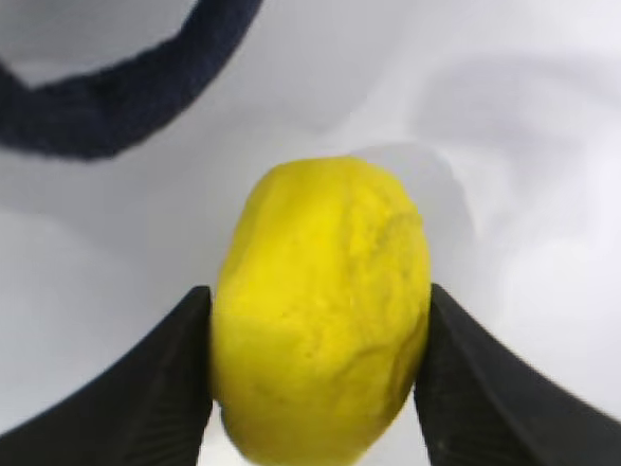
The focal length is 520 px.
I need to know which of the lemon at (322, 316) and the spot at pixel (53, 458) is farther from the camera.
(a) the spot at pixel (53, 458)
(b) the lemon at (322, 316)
(b)
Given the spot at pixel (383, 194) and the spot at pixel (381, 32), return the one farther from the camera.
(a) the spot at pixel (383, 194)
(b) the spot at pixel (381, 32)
(b)
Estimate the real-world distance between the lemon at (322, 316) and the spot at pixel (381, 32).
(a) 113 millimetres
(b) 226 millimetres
(a)
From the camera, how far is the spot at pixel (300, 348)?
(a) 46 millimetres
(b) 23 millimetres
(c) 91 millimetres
(c)
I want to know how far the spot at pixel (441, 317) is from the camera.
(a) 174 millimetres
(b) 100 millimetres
(b)
